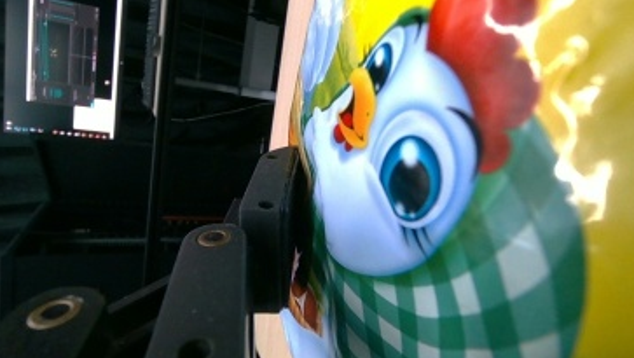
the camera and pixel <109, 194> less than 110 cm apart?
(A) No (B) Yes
A
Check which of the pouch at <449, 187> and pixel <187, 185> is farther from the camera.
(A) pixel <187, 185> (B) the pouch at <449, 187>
A
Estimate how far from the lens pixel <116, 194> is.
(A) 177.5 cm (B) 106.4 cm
A
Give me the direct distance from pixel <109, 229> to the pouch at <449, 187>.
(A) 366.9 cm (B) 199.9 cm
B
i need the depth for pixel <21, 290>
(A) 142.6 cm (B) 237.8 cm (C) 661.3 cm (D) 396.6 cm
A
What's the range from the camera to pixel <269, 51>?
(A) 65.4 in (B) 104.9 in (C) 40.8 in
A
